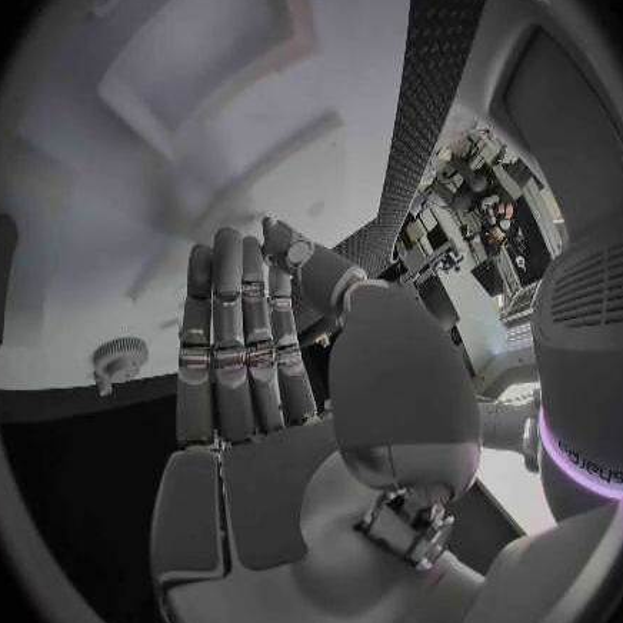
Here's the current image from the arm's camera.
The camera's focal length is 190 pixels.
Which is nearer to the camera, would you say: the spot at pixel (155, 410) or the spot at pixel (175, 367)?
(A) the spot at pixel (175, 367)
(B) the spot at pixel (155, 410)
(A)
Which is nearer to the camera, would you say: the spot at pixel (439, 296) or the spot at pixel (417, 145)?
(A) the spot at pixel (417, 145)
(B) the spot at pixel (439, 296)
(A)
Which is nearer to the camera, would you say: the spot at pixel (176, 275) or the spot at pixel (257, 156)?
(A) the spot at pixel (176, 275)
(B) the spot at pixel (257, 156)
(B)
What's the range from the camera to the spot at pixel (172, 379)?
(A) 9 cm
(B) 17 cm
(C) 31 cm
(C)
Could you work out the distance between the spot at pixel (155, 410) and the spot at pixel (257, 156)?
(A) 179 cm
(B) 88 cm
(B)
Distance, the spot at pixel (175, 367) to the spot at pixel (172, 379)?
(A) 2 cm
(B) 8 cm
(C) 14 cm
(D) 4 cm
(B)
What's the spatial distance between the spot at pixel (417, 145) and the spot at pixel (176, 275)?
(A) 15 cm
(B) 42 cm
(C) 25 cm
(C)
